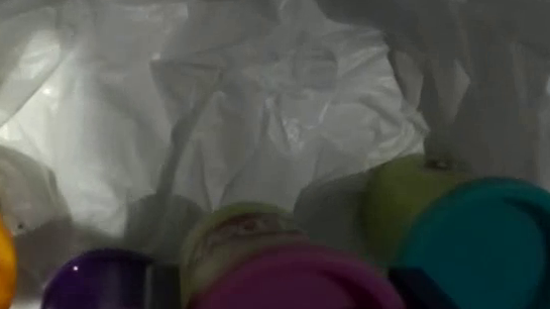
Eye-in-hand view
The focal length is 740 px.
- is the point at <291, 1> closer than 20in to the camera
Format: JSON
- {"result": true}
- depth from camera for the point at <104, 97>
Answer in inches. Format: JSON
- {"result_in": 8.7}
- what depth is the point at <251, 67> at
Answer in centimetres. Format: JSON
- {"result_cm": 22.8}
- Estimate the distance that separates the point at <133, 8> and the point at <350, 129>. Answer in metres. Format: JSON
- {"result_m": 0.079}
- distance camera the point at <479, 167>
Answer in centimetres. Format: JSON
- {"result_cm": 24.3}
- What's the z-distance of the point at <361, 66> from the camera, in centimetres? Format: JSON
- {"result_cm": 24.0}
